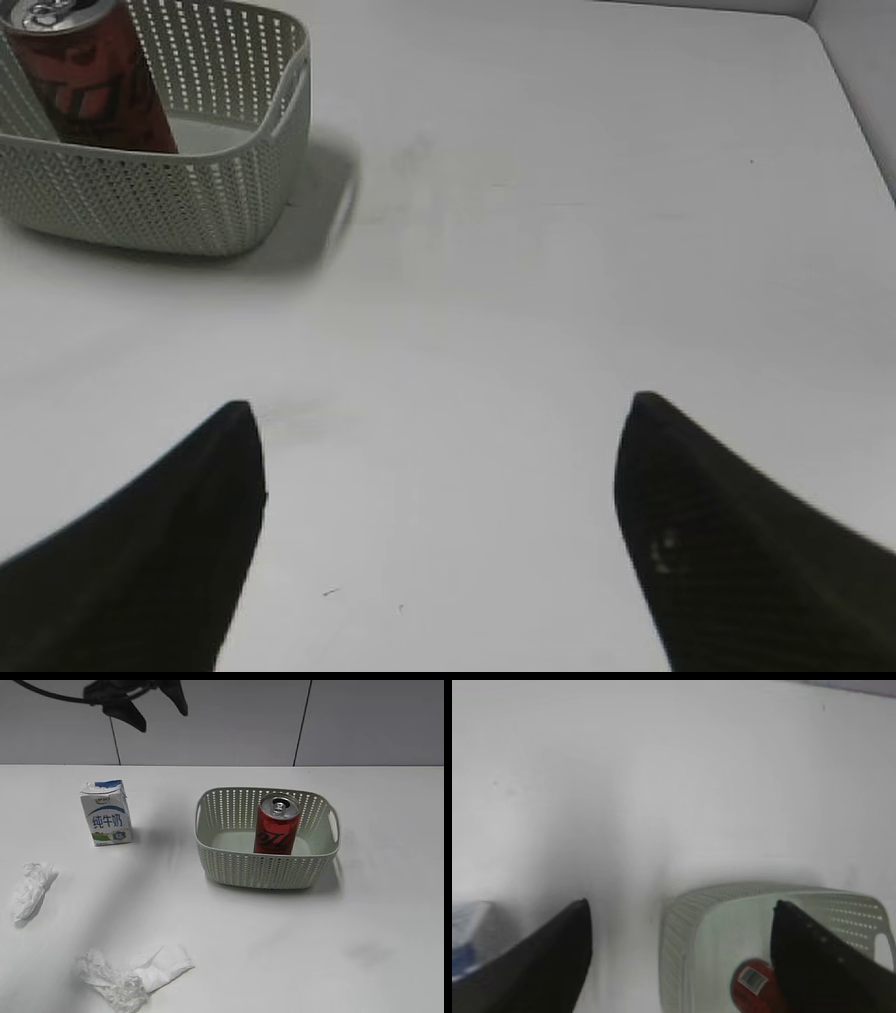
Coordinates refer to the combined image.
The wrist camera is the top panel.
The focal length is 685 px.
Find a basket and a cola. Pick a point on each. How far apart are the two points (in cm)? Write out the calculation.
Basket: at (169, 196), depth ≈ 34.5 cm
Cola: at (92, 70), depth ≈ 33.8 cm
Difference in the image plane ≈ 7.0 cm
Depth difference = 34.5 - 33.8 = 0.7 cm
Straight-line distance = √(difference in the image plane² + depth difference²) = √(7.0² + 0.7²) = 7.0 cm
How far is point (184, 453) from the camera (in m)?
0.097
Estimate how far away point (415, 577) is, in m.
0.301
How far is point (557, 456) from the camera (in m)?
0.338
